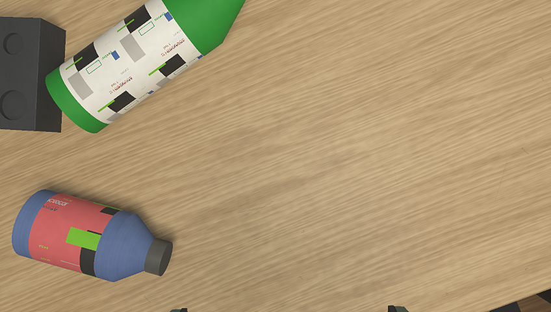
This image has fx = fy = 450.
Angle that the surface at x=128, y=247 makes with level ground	40 deg
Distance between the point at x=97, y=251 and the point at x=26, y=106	14.3 centimetres
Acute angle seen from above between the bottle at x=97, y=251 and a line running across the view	14 deg
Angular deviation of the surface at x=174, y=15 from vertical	85 deg
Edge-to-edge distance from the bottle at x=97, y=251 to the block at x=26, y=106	5.1 centimetres
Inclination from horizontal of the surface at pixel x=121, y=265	40 deg
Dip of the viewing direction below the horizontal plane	85 deg
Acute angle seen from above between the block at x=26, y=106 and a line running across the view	87 deg
